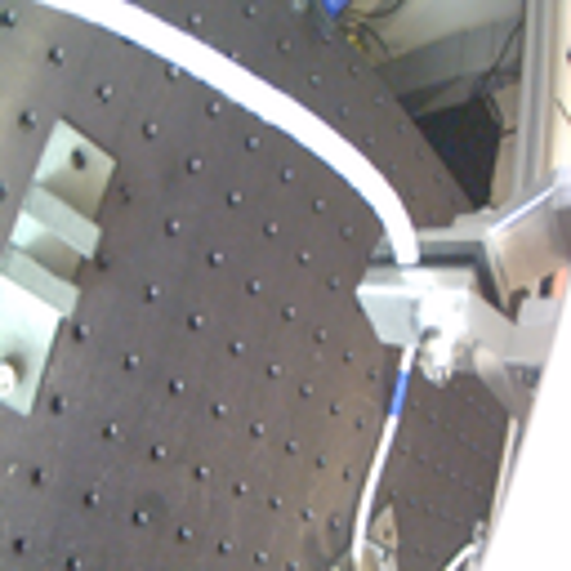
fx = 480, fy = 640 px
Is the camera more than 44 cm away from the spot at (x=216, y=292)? nope
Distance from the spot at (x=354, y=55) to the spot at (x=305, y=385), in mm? That's roughly 160 mm.
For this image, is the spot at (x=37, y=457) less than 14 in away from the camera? yep
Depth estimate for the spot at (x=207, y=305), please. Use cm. About 23.0 cm from the camera.
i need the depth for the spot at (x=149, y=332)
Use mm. 211 mm.
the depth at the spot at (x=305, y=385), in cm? 27.0 cm.
